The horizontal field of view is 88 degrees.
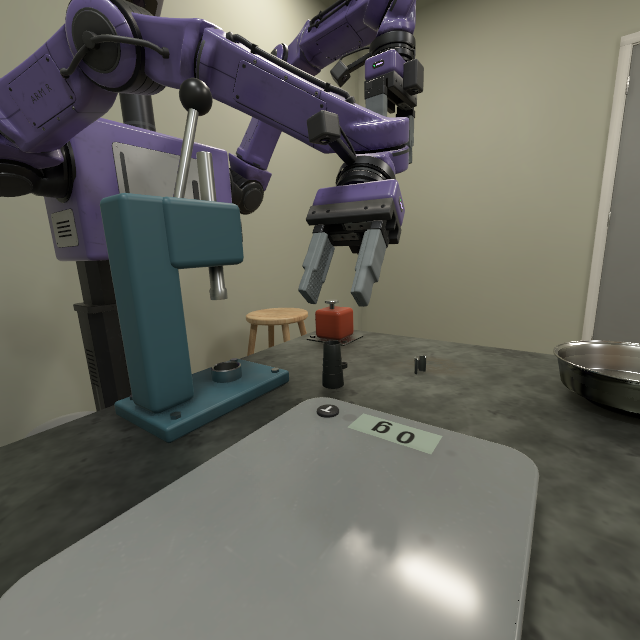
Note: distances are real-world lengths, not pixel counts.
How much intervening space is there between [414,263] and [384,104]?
2478mm

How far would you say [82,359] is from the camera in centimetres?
135.4

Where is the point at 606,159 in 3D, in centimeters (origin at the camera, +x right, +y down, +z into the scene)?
(173.9, -97.4, 202.1)

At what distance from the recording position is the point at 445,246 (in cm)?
267.3

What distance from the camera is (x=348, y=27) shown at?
55.5cm

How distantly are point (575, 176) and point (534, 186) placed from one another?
0.726ft

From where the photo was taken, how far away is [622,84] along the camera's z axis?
192.2 centimetres

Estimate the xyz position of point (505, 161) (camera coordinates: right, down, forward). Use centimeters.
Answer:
(129.9, -111.0, 233.0)

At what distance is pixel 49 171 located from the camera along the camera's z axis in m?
0.544

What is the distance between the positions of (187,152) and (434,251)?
2661 millimetres

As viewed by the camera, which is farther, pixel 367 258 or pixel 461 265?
pixel 461 265

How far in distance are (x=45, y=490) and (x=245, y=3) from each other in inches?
97.24

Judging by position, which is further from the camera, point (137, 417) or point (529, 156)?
point (529, 156)

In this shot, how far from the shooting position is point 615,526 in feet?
0.558

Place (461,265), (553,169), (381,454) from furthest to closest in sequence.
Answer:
(461,265) → (553,169) → (381,454)

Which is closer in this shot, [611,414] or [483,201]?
[611,414]

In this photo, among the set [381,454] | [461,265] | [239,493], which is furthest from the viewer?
[461,265]

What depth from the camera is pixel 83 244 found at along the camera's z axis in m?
0.582

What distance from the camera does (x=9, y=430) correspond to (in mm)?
1189

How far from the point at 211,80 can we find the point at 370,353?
0.388 m

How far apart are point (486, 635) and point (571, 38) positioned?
301.3cm

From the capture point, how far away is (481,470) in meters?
0.189

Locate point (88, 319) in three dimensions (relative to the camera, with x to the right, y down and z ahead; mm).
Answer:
(-538, -1, 774)
